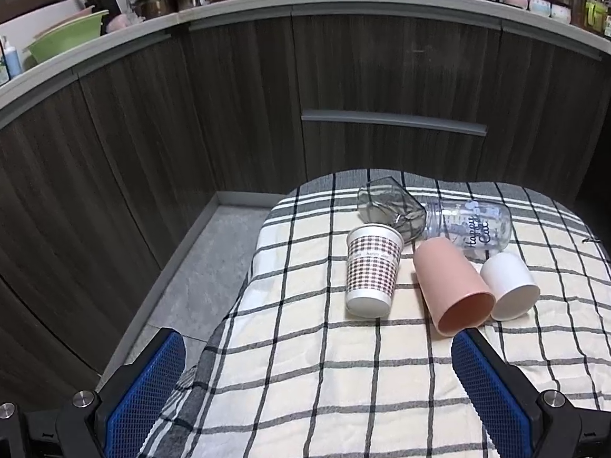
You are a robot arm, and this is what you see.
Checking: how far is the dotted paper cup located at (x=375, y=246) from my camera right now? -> 36.2 cm
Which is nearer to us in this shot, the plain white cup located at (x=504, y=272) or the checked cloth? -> The checked cloth
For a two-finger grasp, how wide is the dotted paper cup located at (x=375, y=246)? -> 5.6 cm
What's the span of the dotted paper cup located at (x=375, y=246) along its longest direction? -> 10.9 cm
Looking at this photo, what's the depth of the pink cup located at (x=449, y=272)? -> 32.8 cm
